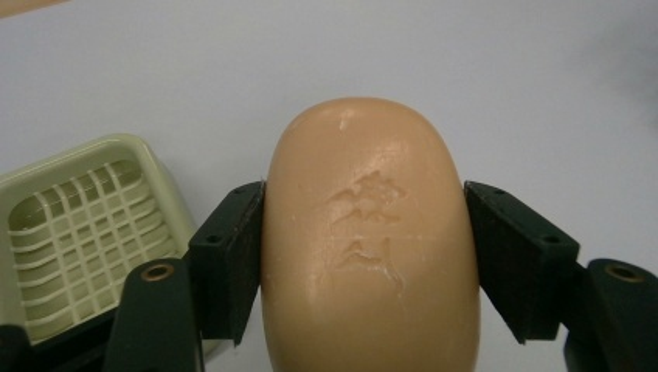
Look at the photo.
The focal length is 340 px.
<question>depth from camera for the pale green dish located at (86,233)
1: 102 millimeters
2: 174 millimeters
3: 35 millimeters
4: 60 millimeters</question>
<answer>2</answer>
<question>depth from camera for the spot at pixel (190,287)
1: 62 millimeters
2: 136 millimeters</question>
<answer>1</answer>
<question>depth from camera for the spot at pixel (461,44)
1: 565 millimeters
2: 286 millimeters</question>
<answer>2</answer>
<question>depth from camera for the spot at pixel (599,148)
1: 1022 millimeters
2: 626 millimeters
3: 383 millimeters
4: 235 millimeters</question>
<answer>4</answer>
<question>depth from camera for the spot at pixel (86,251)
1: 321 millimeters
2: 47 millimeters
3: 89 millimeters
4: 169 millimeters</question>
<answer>4</answer>
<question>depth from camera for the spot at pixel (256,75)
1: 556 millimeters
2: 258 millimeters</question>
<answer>2</answer>
